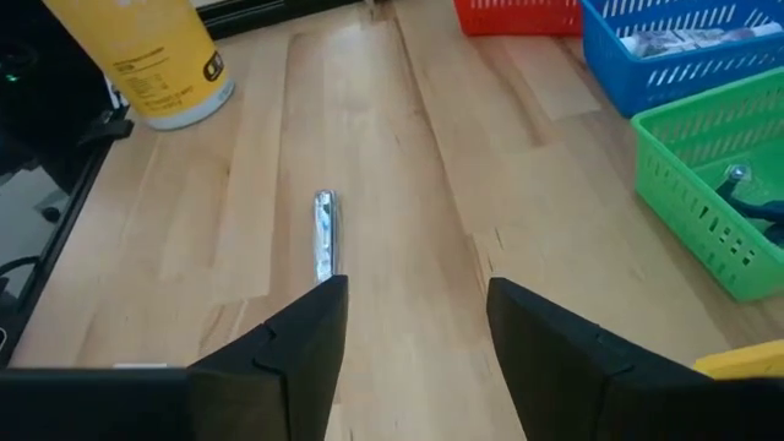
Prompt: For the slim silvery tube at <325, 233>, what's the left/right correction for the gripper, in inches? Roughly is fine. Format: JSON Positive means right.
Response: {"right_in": -2}

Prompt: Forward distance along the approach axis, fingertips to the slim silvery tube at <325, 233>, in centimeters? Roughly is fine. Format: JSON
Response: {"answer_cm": 17}

